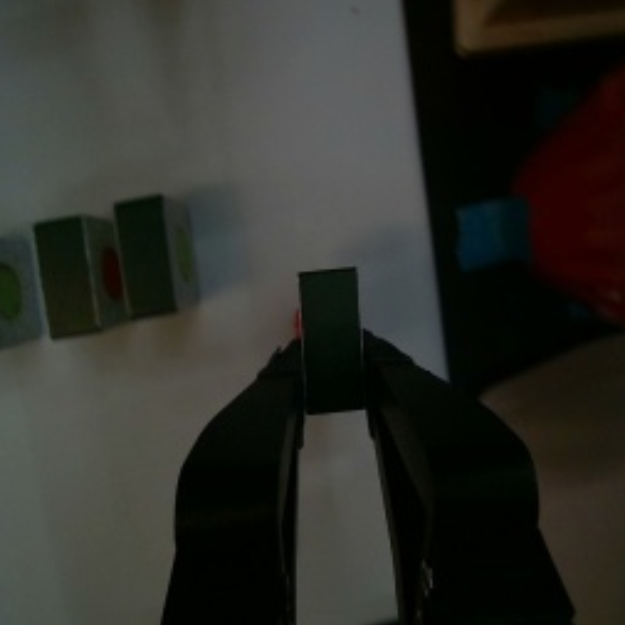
Along the camera's viewing axis, pixel (43,438) is 22 centimetres out.
Weighing pixel (208,85) against pixel (468,406) for camera distance, the nearer is pixel (468,406).
Measured in 3D, the distance from pixel (53,151) to pixel (468,406) is 22 centimetres.
Given pixel (287,455) and pixel (300,470), the farther one from the lens is pixel (300,470).
From the viewpoint of this photo, pixel (413,579) is 10 centimetres away.
